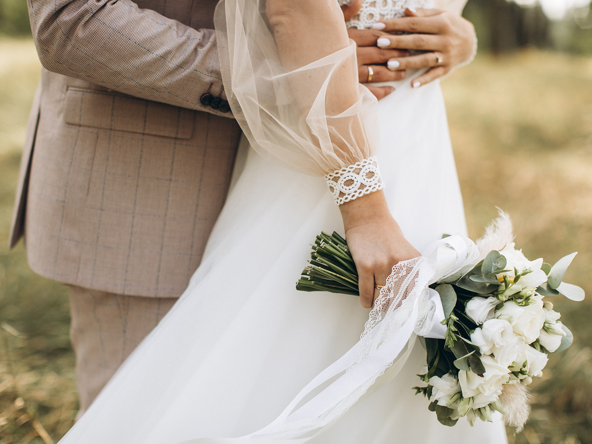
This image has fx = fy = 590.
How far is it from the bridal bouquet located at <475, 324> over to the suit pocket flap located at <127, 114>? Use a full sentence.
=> The estimated distance from the suit pocket flap located at <127, 114> to the bridal bouquet located at <475, 324> is 52.6 cm.
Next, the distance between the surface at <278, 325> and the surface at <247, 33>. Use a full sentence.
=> The distance separating the surface at <278, 325> and the surface at <247, 33> is roughly 35.5 cm.
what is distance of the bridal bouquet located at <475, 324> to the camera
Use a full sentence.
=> The z-distance from the camera to the bridal bouquet located at <475, 324> is 69.1 cm.
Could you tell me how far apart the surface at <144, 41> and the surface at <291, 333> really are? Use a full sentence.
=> The vector from the surface at <144, 41> to the surface at <291, 333> has a length of 39.4 cm.
